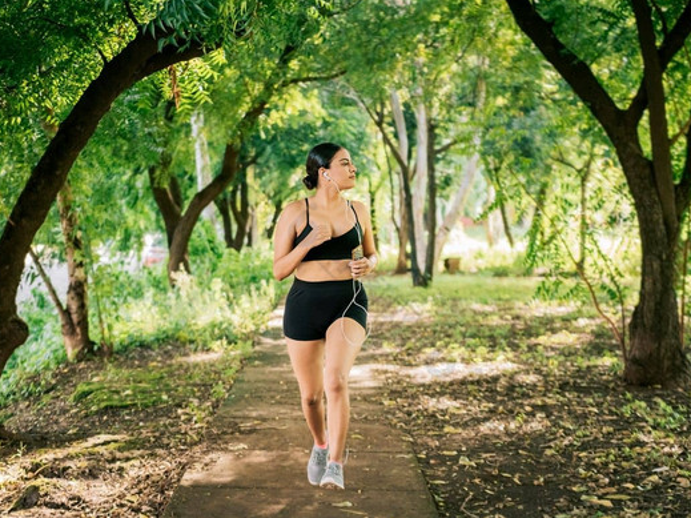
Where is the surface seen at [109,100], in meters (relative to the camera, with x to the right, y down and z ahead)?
(-1.71, -1.15, 5.82)

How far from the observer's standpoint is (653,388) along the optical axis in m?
7.84

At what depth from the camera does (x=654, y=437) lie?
621 cm

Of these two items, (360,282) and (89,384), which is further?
(89,384)

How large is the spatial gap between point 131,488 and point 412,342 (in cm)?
688

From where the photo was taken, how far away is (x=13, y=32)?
5506 mm

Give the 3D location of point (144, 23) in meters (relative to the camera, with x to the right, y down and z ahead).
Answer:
(-1.45, -1.70, 5.76)

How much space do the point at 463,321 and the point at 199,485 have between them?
929 centimetres

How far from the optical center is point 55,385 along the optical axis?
9349mm

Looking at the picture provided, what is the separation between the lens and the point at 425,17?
46.1 feet

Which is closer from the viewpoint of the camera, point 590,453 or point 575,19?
point 590,453

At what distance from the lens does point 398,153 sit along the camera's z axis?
71.2 ft

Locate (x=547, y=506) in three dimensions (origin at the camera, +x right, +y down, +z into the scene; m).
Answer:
(1.25, 1.52, 4.89)

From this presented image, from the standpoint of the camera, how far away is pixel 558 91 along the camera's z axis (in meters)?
14.5

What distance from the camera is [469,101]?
21.6 metres

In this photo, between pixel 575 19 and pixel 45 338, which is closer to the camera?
pixel 575 19

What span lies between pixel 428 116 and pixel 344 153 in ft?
59.2

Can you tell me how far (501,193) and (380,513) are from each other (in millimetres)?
4858

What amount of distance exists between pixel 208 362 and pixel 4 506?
5.15 m

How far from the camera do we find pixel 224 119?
525 inches

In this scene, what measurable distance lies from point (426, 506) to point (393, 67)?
37.9ft

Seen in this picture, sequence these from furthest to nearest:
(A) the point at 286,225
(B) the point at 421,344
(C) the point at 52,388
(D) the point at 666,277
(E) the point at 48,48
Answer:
(B) the point at 421,344 → (C) the point at 52,388 → (D) the point at 666,277 → (E) the point at 48,48 → (A) the point at 286,225

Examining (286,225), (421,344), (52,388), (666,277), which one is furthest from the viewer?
(421,344)
